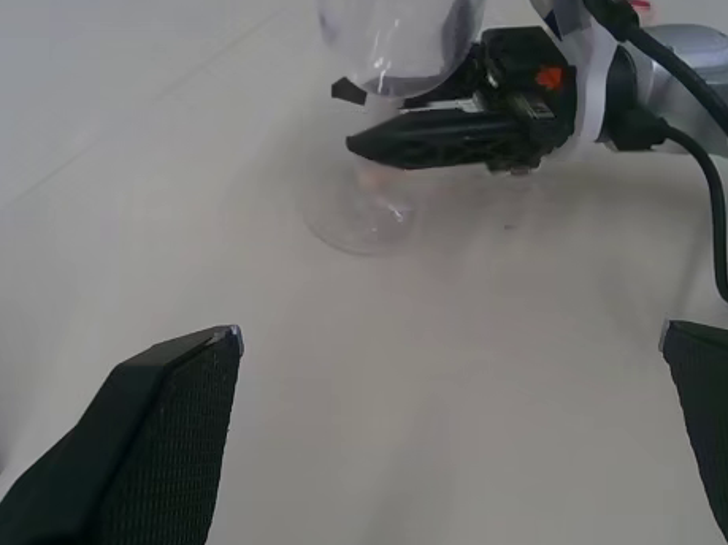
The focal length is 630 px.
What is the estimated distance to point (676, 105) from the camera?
279 millimetres

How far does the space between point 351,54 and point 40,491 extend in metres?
0.219

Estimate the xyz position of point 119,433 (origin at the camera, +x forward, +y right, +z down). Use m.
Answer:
(0.067, -0.026, 0.017)

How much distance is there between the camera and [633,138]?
283 millimetres

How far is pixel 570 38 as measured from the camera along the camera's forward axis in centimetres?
25.8

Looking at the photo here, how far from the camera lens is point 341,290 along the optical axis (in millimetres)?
307

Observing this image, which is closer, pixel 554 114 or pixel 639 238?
pixel 554 114

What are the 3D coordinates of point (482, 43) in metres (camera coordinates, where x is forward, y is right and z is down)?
(0.286, 0.055, -0.105)

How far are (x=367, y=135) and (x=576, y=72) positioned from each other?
0.095 metres

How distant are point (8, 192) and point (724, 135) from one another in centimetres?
34.8

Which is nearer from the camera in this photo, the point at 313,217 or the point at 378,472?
the point at 378,472

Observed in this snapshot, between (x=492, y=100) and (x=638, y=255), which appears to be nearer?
(x=492, y=100)

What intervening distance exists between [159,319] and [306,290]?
0.068 metres

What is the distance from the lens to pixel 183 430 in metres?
0.079

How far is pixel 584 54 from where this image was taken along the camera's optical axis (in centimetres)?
26.1

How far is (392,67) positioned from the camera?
0.250 m

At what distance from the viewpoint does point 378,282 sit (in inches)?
12.33
